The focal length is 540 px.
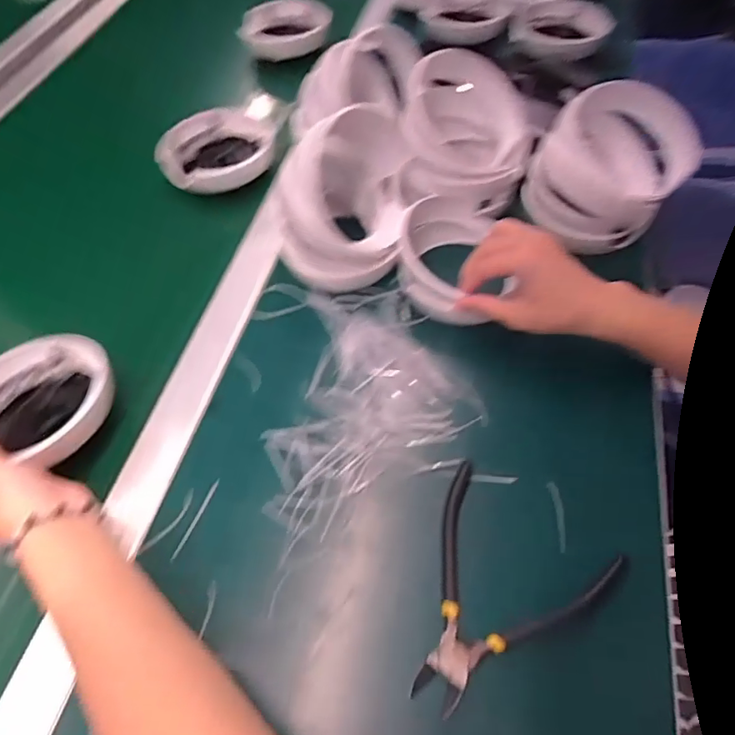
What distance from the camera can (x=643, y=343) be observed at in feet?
1.340

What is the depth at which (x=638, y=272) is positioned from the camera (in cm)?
93.1

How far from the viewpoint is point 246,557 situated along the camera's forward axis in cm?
36.4

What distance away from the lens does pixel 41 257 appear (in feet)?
2.609

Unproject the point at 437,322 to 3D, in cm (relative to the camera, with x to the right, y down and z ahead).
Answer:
(6.2, -3.9, 47.9)

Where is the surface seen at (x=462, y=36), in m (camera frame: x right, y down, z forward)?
(0.130, -0.454, 0.742)

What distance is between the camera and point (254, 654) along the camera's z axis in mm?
323

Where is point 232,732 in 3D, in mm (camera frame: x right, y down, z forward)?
(-64, 173, 257)

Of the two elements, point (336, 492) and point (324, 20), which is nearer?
point (336, 492)

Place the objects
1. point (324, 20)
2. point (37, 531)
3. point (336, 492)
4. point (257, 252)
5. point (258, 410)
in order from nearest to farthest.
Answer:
point (37, 531), point (336, 492), point (258, 410), point (257, 252), point (324, 20)

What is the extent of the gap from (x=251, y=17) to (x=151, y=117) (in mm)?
377

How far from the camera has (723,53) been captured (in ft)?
3.949

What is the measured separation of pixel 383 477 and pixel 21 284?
69.4cm

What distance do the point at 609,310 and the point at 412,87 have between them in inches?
11.06

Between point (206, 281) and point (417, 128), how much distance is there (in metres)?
0.522

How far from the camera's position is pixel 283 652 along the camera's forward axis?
1.069ft

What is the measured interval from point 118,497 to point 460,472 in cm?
26.4

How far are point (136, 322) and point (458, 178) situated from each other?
0.630 meters

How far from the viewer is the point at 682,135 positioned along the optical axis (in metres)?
0.498

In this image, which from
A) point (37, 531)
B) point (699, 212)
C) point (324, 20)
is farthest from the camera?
point (699, 212)

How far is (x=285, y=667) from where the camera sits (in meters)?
0.321

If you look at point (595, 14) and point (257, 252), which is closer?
point (257, 252)
